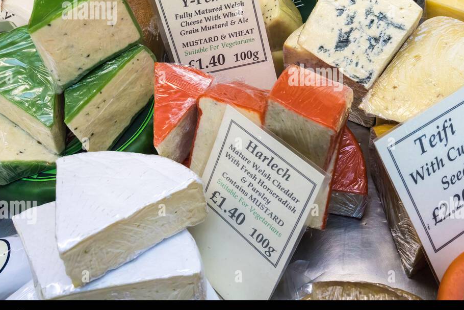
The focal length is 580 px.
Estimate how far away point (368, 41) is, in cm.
48.1
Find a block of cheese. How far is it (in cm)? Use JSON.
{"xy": [121, 282], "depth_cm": 36.6}
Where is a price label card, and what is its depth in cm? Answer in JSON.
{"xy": [457, 177], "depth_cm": 40.7}
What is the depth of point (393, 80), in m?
0.476
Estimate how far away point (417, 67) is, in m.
0.476
